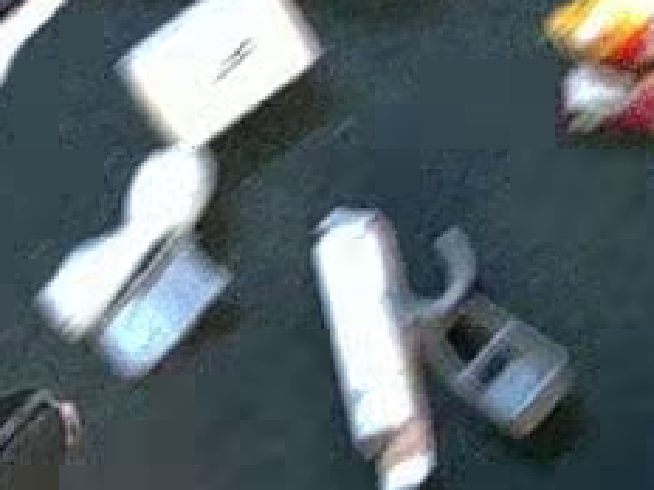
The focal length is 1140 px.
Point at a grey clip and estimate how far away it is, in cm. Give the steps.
Location: (489, 356)
Edge pixels: (437, 376), (509, 313)
Apparent size = √((509 - 437)² + (376 - 313)²) = 96 px
Actual size ≈ 5.7 cm
Distance = focal length × actual size / apparent size = 1140 × 5.7 / 96 = 67.7 cm
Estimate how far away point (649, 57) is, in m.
0.703
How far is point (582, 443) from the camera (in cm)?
67.6
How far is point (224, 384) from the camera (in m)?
0.712
